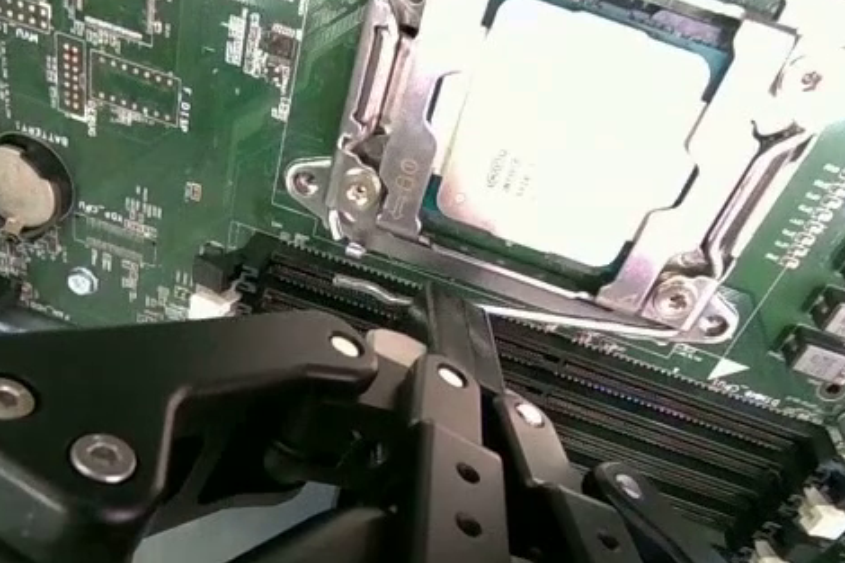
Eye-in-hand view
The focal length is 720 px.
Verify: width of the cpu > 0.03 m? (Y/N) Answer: Y
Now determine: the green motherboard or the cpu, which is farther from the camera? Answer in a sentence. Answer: That would be the green motherboard.
